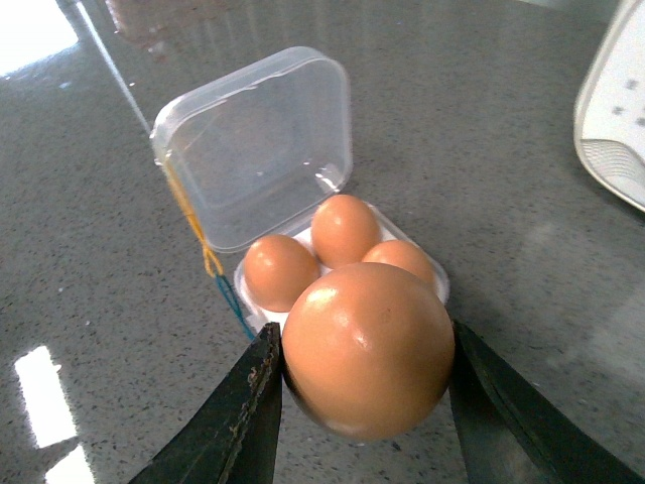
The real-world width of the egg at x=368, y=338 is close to 1.5 inches.
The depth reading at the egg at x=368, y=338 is 3.2 inches.
